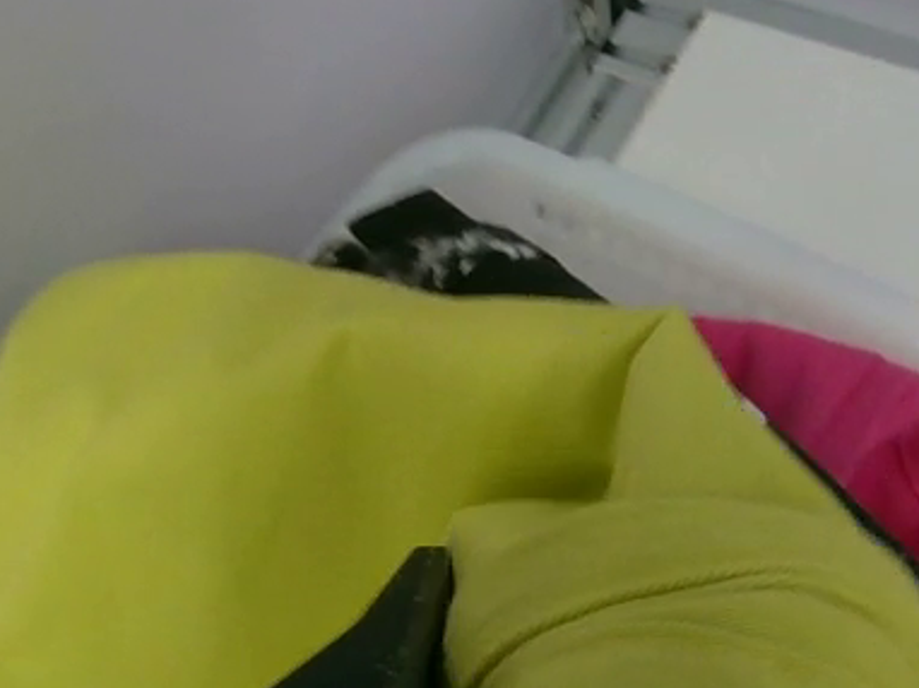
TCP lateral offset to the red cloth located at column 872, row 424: Right 104 mm.
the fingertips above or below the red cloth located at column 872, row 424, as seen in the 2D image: Below.
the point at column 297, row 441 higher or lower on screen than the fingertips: Higher.
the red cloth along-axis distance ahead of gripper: 82 mm.
